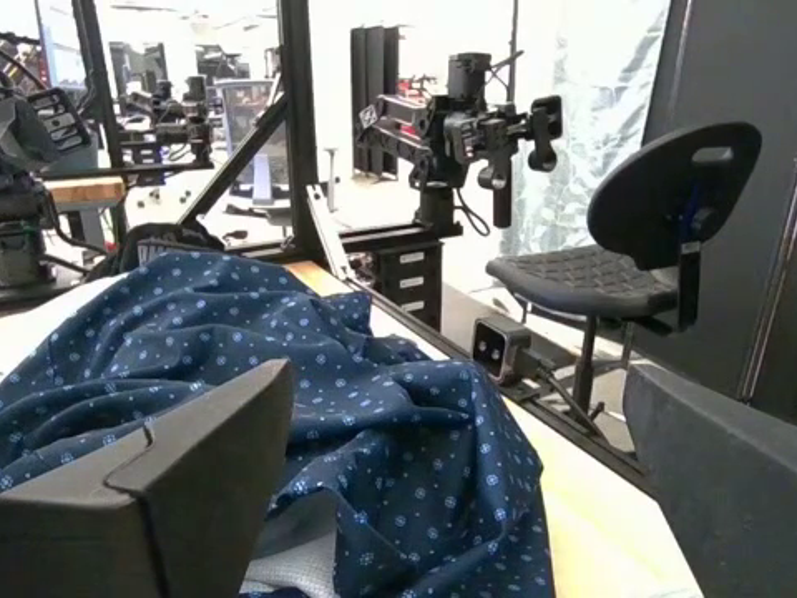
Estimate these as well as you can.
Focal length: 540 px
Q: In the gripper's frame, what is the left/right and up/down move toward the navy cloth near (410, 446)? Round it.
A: It's 1 cm left and 11 cm down.
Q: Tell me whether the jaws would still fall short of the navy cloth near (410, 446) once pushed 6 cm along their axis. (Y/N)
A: Y
